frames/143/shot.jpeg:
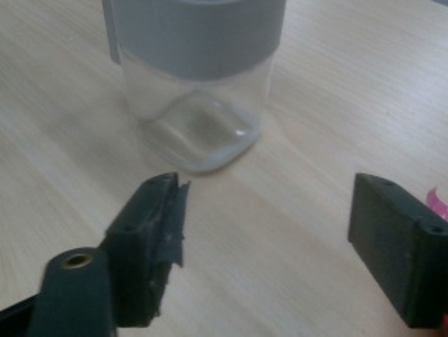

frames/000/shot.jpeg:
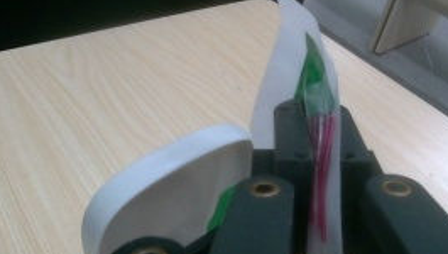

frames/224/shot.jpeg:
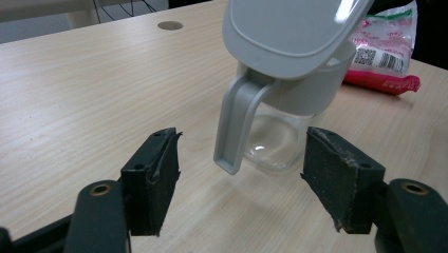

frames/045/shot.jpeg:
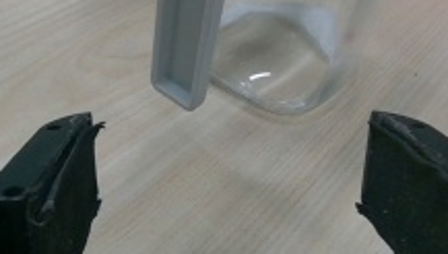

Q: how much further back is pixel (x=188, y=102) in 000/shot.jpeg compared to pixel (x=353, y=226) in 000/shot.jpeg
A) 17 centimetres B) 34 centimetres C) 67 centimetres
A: B) 34 centimetres
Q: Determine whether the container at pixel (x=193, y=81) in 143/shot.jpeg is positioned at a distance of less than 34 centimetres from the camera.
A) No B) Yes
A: B) Yes
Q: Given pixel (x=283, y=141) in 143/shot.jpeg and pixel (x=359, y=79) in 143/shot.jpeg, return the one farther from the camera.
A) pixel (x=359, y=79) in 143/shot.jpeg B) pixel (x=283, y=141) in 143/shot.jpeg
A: A) pixel (x=359, y=79) in 143/shot.jpeg
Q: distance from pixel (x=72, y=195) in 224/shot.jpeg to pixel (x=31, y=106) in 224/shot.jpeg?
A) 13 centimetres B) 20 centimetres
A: A) 13 centimetres
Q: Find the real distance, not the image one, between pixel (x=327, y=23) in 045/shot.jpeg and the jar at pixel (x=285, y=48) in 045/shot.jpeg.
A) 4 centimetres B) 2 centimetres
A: A) 4 centimetres
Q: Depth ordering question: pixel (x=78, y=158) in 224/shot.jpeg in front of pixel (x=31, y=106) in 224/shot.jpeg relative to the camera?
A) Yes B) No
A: A) Yes
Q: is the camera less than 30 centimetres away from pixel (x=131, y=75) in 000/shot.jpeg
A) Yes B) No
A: B) No
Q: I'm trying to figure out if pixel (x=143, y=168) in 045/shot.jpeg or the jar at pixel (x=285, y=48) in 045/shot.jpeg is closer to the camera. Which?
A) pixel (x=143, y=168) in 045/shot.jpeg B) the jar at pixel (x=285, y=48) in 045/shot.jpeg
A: A) pixel (x=143, y=168) in 045/shot.jpeg
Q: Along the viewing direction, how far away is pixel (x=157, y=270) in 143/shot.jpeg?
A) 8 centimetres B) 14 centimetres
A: A) 8 centimetres
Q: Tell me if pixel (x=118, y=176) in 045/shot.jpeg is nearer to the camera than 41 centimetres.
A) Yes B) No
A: A) Yes
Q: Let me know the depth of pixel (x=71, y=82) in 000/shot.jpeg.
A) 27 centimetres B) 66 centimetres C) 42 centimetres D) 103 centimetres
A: C) 42 centimetres
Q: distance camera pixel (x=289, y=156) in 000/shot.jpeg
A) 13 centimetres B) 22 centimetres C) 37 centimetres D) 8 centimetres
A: D) 8 centimetres
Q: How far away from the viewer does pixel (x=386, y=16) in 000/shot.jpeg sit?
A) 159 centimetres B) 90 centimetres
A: A) 159 centimetres
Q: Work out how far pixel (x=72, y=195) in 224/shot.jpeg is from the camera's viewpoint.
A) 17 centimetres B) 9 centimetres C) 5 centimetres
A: A) 17 centimetres
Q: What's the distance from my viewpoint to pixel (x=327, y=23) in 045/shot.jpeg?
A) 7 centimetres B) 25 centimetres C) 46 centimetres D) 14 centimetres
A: B) 25 centimetres
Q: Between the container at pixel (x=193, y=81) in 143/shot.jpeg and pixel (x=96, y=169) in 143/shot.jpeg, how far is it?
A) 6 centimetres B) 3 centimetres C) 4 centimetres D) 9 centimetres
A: D) 9 centimetres
